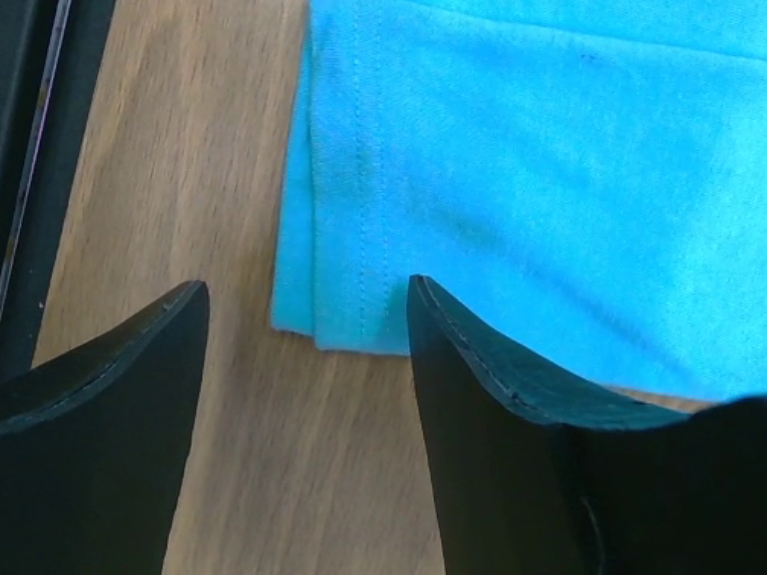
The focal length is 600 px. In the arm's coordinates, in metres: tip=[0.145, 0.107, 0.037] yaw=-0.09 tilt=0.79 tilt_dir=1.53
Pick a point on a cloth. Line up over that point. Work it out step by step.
Cloth: pixel (553, 107)
Spot straight below the gripper: (311, 280)
Gap right in the image ~ 0.064 m
Gap up in the image ~ 0.045 m
Image right, in the arm's axes = (cos(yaw), sin(yaw)) = (cos(-0.09), sin(-0.09)) = (0.996, -0.090)
Image up, in the arm's axes = (-sin(yaw), cos(yaw)) = (0.090, 0.996)
Move = gap right * image right + gap up * image up = 0.064 * (0.996, -0.090) + 0.045 * (0.090, 0.996) = (0.068, 0.039) m
Goal = tip + move = (0.145, 0.107) + (0.068, 0.039) = (0.213, 0.146) m
Length of the move = sqrt(0.068**2 + 0.039**2) = 0.078 m
Already lined up (within 0.02 m)? 0.078 >= 0.02, so no
